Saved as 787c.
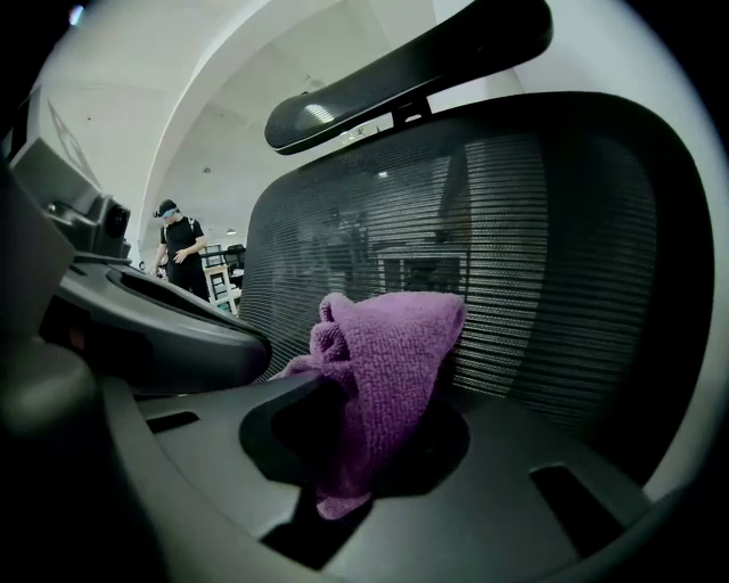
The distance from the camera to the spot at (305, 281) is 16.8 centimeters.
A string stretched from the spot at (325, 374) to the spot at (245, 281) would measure 24.1 centimeters.
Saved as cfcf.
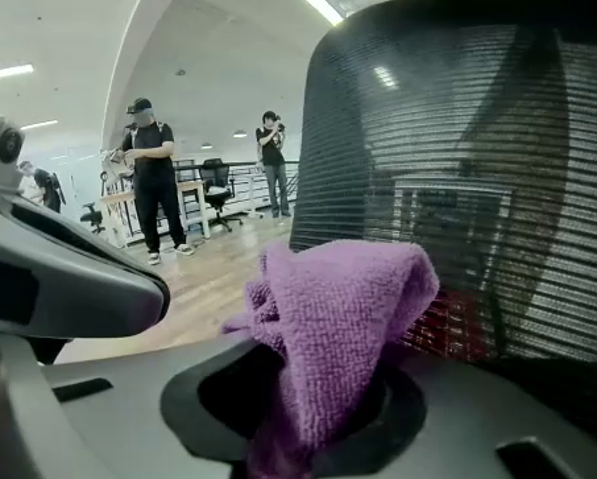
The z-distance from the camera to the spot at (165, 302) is 7.8 centimeters.
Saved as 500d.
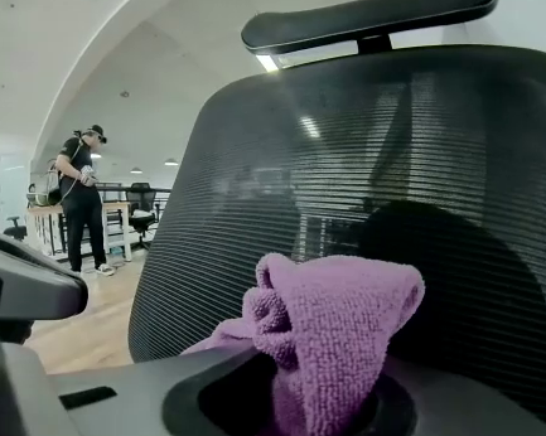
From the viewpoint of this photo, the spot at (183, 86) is 340.7 centimeters away.
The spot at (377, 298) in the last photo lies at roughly 6.6 centimeters from the camera.
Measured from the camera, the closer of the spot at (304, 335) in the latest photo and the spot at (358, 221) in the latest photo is the spot at (304, 335) in the latest photo.
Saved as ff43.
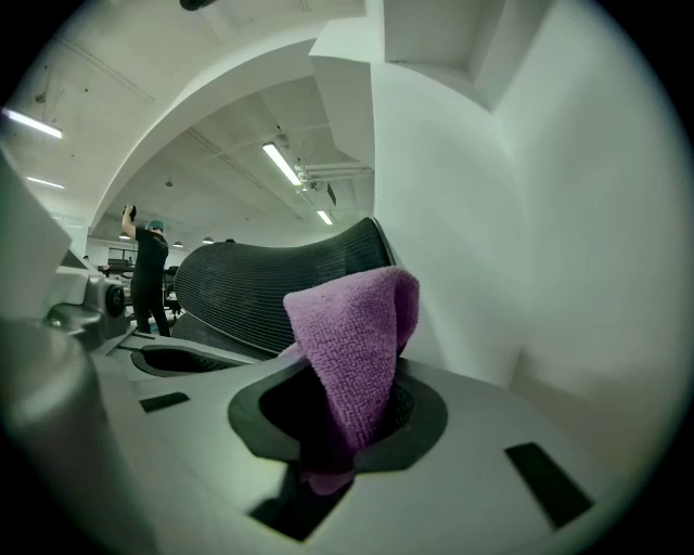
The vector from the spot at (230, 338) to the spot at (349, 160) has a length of 326.2 centimeters.
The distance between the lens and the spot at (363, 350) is 6.6 centimeters.
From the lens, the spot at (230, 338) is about 19.2 centimeters away.
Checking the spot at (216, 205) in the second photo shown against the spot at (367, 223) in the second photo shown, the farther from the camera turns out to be the spot at (216, 205) in the second photo shown.
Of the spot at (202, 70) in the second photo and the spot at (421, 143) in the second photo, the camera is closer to the spot at (421, 143) in the second photo.
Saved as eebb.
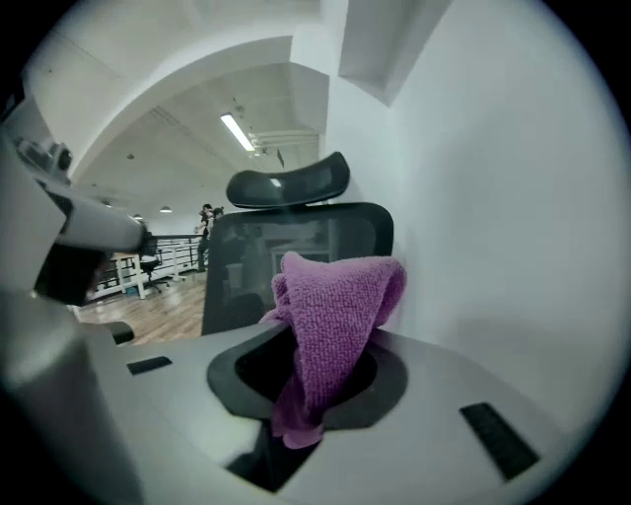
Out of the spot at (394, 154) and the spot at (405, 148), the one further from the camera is the spot at (394, 154).
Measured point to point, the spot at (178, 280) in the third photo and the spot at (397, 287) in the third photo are 18.8 centimeters apart.
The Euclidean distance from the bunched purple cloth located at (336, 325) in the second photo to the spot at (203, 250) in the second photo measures 237.5 centimeters.
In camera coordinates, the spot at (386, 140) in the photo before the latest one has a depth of 17.9 centimeters.
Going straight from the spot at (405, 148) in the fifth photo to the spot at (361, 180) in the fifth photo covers 16.0 centimeters.
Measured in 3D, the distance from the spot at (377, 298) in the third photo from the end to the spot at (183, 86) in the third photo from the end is 469.4 centimeters.
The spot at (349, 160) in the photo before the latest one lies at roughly 264.1 centimeters from the camera.
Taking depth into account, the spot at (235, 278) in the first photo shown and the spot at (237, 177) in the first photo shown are 277.9 centimeters apart.
